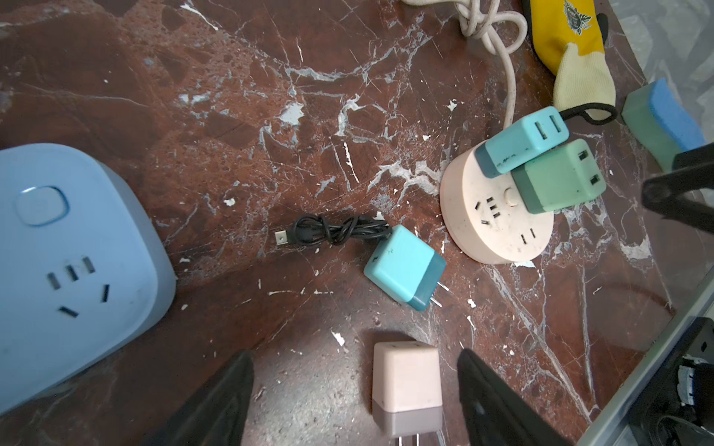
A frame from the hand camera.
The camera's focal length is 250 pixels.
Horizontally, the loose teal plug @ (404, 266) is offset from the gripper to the right.
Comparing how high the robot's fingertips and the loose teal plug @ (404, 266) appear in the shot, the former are lower.
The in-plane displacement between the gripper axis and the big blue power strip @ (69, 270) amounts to 12.7cm left and 2.0cm up.
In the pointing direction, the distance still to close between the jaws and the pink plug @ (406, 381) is 3.4cm.
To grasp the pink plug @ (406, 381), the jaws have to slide right.
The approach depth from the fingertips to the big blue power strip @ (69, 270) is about 2.8cm.
